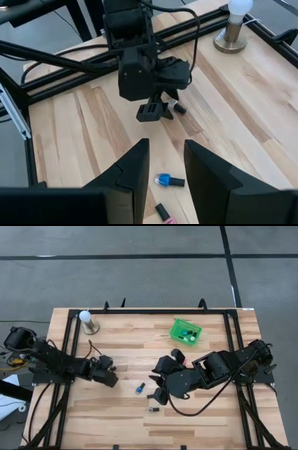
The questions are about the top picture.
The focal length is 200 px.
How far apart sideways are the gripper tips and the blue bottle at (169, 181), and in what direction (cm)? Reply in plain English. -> The side offset from the fingertips to the blue bottle at (169, 181) works out to 3.4 cm to the right.
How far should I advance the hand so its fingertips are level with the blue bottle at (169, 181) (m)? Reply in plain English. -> The approach depth from the fingertips to the blue bottle at (169, 181) is about 0.247 m.
